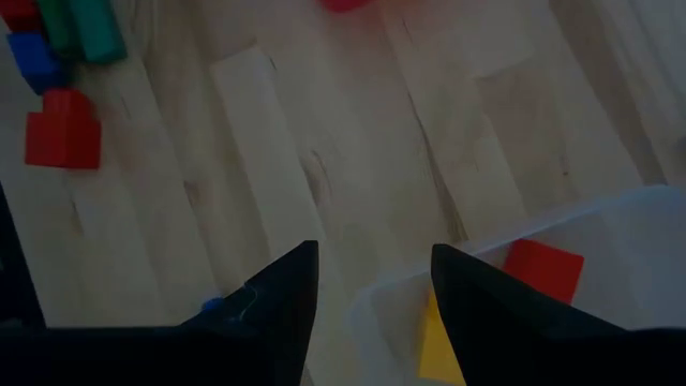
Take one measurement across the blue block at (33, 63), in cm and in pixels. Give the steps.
Actual span: about 2.4 cm
Edges: (21, 73), (49, 51)
Apparent span = sqrt((49 - 21)^2 + (73 - 51)^2) = 36 px
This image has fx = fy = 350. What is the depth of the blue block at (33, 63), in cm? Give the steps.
Depth = focal length * actual span / apparent span = 350 * 2.4 / 36 = 23.3 cm
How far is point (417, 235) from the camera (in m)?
0.25
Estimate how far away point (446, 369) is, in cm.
21.7
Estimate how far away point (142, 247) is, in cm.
27.3
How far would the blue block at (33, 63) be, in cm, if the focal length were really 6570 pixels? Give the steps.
Depth = focal length * actual span / apparent span = 6570 * 2.4 / 36 = 438.0 cm
